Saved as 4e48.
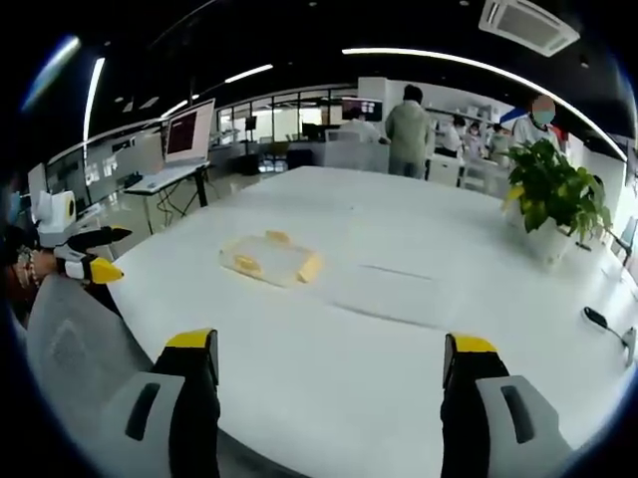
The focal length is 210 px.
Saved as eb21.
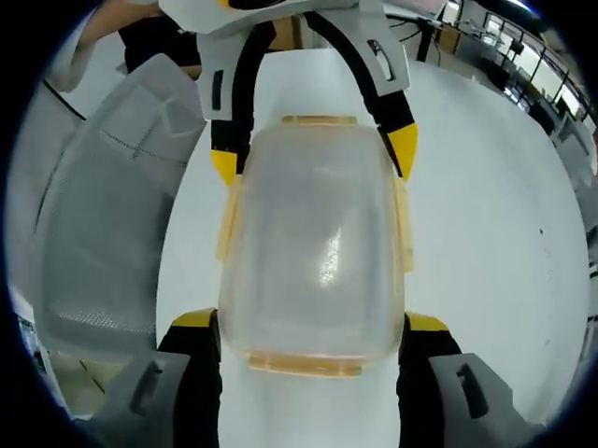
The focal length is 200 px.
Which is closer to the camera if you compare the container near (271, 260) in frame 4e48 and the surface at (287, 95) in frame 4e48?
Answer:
container near (271, 260) in frame 4e48
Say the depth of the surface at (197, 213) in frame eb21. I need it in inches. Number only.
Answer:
8
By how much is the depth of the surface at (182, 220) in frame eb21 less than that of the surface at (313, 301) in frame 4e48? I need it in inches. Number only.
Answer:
4
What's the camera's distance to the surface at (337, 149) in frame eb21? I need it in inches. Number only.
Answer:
6
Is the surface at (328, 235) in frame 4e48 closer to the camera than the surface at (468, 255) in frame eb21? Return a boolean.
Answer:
False
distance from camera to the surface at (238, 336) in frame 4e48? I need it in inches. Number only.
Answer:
9
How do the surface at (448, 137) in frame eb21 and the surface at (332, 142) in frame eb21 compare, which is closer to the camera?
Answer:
surface at (332, 142) in frame eb21
